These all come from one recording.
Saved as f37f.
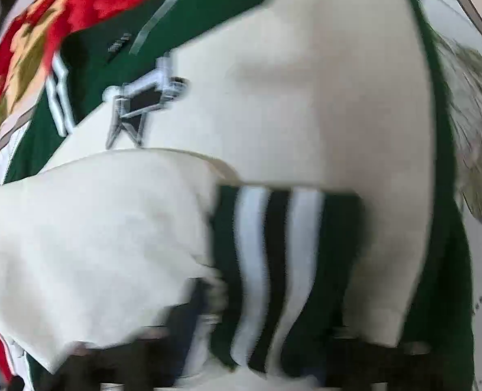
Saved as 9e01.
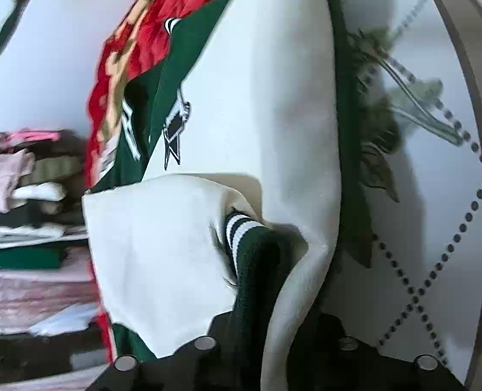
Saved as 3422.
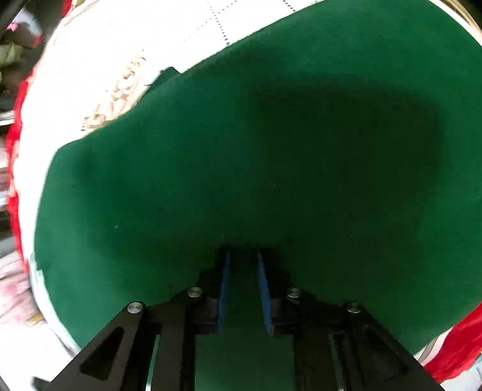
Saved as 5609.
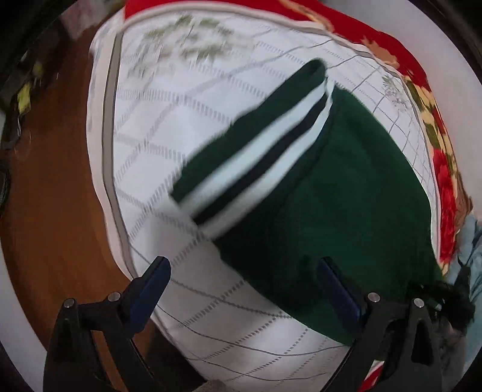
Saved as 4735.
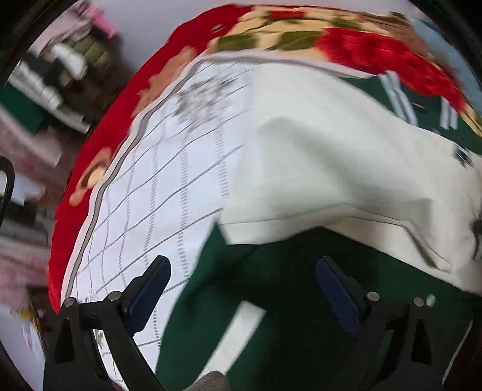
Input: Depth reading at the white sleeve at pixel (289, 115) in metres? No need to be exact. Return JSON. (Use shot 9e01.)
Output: {"value_m": 0.09}
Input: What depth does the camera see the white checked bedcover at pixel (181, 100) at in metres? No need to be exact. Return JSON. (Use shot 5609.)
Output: {"value_m": 0.14}
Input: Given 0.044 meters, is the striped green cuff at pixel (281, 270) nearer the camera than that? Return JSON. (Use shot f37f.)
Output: {"value": false}
